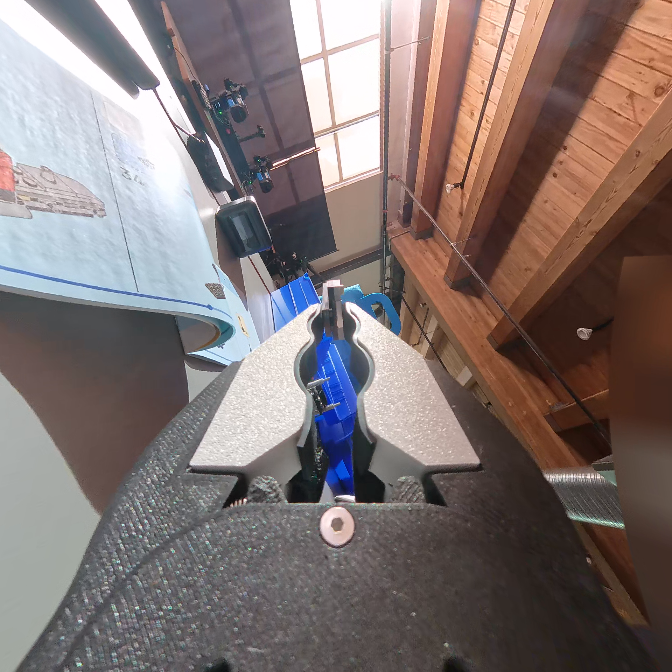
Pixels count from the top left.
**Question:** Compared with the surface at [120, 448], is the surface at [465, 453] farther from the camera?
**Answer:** no

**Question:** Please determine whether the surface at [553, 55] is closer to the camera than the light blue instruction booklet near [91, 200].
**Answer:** no

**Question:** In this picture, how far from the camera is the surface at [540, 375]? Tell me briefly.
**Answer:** About 3.83 metres from the camera.

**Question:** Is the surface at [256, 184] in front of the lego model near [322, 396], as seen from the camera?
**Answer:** no

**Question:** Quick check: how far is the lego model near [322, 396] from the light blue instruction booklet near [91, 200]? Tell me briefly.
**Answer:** Close to 0.31 metres.

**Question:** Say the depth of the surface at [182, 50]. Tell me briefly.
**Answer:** 1.89 metres.

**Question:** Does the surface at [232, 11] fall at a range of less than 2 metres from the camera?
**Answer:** no

